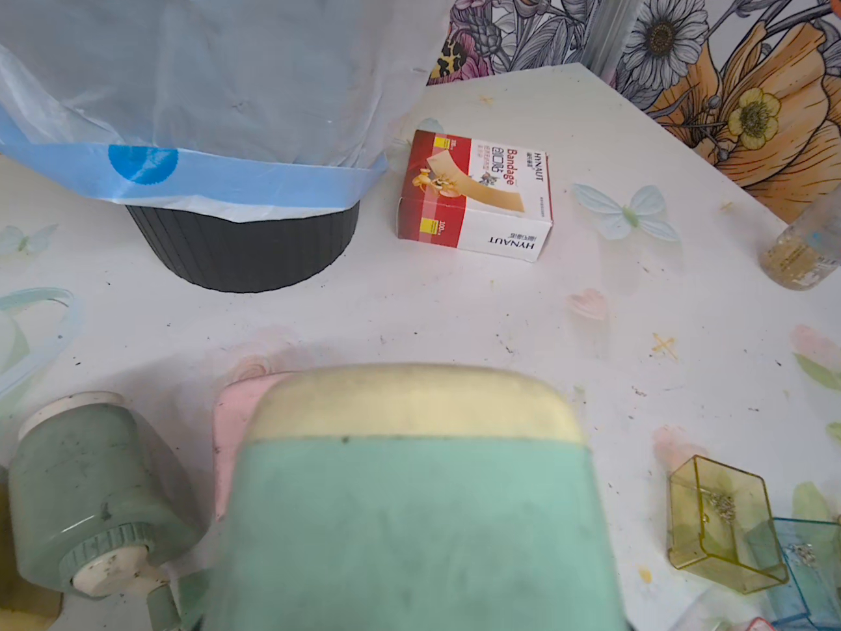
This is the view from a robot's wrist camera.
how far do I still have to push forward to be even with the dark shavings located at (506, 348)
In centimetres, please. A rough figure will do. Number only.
24
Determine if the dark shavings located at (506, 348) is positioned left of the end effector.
No
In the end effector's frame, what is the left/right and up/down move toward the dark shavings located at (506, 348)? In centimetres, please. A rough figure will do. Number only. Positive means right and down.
(7, 9)
